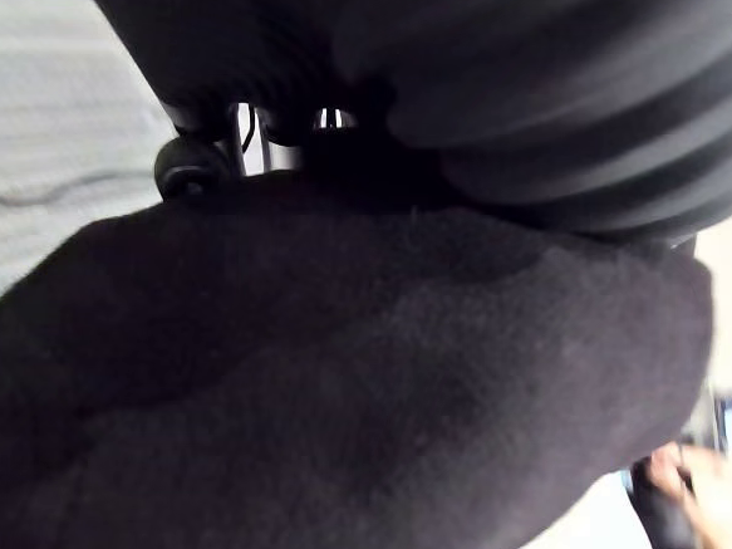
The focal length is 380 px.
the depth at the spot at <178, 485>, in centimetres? 6.0 cm
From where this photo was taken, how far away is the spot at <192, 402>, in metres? 0.065 m
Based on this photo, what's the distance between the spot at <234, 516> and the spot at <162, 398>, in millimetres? 23 mm
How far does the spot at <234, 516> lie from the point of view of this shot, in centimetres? 6.1 cm
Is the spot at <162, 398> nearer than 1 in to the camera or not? no
